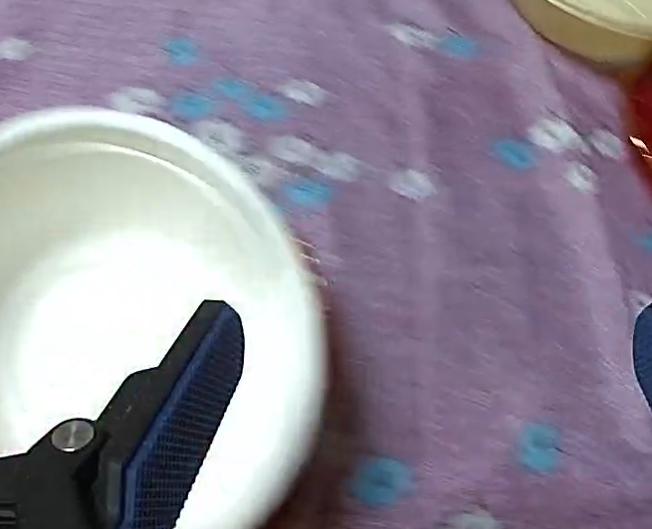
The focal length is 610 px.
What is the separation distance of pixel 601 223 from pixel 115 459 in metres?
0.298

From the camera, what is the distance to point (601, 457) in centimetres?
24.6

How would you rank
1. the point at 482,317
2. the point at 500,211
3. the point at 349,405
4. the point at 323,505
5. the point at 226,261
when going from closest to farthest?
1. the point at 226,261
2. the point at 323,505
3. the point at 349,405
4. the point at 482,317
5. the point at 500,211

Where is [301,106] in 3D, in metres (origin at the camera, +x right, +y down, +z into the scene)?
(-0.015, -0.088, 0.337)

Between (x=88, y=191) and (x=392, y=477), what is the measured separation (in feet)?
0.516

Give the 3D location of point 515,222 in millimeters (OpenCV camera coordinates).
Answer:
(99, -21, 311)

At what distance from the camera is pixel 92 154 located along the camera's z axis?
0.196m

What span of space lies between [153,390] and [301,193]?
8.71 inches

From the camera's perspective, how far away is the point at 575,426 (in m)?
0.254

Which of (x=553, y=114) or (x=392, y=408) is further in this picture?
(x=553, y=114)

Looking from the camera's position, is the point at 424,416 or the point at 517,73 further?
the point at 517,73

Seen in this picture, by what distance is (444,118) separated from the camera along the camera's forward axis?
34.4 cm

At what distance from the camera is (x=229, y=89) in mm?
337

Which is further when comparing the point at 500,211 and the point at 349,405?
the point at 500,211

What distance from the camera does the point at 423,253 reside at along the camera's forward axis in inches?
11.64

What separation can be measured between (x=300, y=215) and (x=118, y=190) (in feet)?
0.368

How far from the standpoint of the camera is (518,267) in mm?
297

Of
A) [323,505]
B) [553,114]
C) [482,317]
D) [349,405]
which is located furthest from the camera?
[553,114]

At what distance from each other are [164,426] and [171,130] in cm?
13.1

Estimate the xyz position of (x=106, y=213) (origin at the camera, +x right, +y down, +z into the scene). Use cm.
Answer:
(-7.9, -1.5, 20.9)

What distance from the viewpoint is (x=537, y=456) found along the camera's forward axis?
0.804 feet

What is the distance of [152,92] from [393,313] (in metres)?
0.181

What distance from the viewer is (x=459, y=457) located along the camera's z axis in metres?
0.244
